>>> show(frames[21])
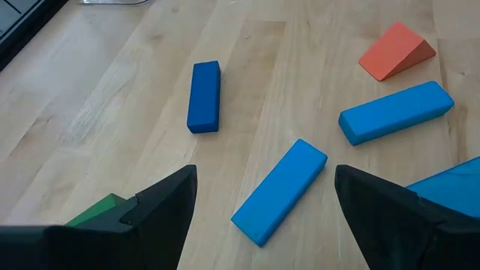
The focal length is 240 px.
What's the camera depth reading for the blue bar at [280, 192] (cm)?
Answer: About 16.1 centimetres from the camera.
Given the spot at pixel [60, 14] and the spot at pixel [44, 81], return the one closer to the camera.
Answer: That's the spot at pixel [44, 81].
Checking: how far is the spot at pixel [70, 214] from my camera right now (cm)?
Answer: I'd estimate 19.5 centimetres.
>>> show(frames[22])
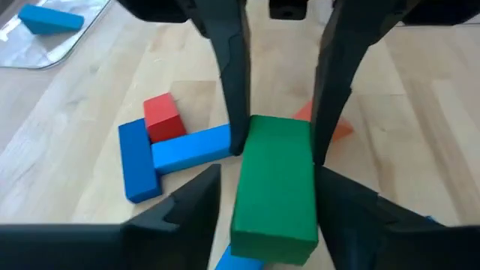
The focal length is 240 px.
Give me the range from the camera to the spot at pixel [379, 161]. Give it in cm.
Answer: Looks like 19.6 centimetres.
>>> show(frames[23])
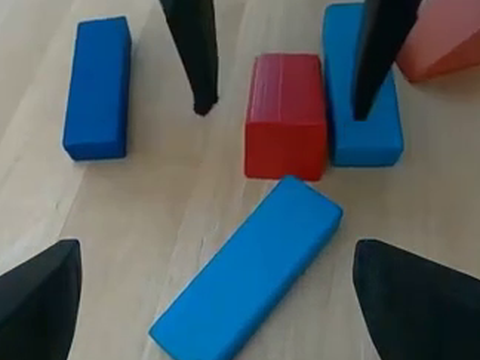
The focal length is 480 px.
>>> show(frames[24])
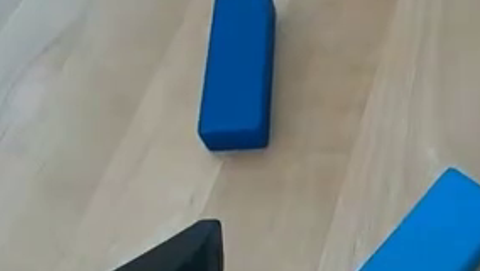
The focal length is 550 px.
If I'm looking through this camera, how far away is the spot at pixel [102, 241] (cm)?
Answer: 21.0 centimetres.
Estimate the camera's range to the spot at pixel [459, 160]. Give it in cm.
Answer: 18.5 centimetres or so.
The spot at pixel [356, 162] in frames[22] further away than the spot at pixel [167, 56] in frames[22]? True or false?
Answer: false
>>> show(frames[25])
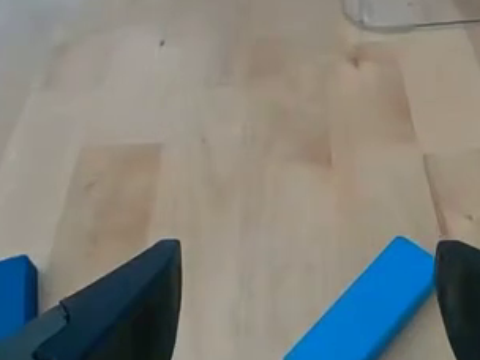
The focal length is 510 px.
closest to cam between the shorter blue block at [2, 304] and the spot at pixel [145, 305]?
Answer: Looks like the spot at pixel [145, 305].
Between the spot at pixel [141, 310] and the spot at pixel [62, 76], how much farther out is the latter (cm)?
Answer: Around 26.3 centimetres deeper.
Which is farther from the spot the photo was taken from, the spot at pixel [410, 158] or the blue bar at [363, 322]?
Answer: The spot at pixel [410, 158], it's more distant.
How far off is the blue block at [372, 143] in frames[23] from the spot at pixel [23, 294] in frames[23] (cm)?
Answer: That's roughly 14.5 centimetres.
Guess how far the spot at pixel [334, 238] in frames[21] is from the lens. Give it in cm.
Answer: The camera is 15.5 centimetres from the spot at pixel [334, 238] in frames[21].
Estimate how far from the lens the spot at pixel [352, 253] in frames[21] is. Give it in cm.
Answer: Somewhere near 14.9 centimetres.
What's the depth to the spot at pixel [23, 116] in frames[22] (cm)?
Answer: Its depth is about 24.6 centimetres.
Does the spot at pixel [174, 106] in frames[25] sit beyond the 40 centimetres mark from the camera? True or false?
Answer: false
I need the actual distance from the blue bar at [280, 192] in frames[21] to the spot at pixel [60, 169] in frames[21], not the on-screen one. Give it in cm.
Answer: Estimated: 19.8 centimetres.
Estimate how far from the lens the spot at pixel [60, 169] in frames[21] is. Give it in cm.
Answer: 21.8 centimetres.
